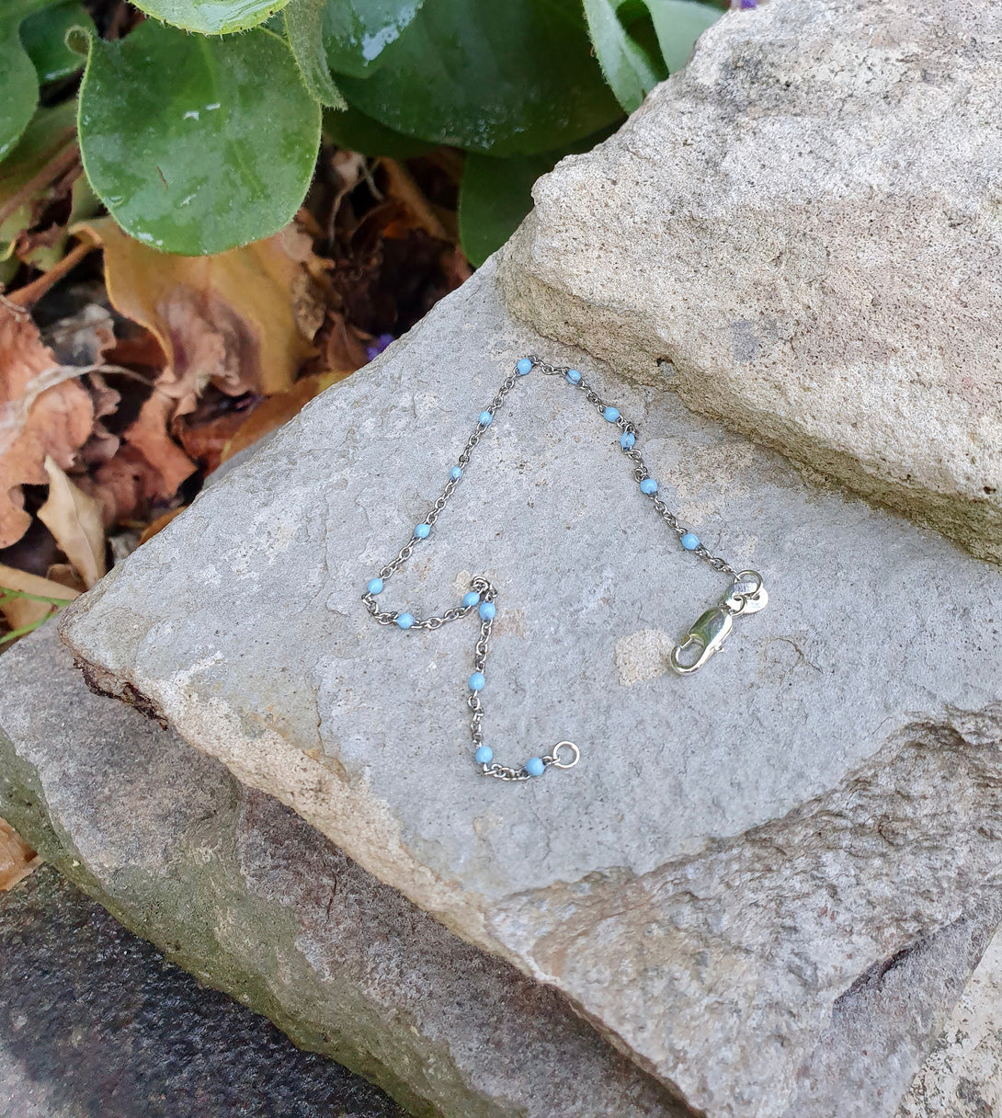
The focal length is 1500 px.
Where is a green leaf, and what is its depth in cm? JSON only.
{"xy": [198, 136], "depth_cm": 27.1}
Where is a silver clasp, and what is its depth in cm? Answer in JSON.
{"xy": [719, 621], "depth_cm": 22.7}
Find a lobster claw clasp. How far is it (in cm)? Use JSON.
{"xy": [702, 640], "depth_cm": 22.6}
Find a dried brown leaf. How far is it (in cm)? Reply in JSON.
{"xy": [74, 524], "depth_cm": 30.8}
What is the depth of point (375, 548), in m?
0.24
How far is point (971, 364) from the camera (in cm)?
22.4
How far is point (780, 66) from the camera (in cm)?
24.9
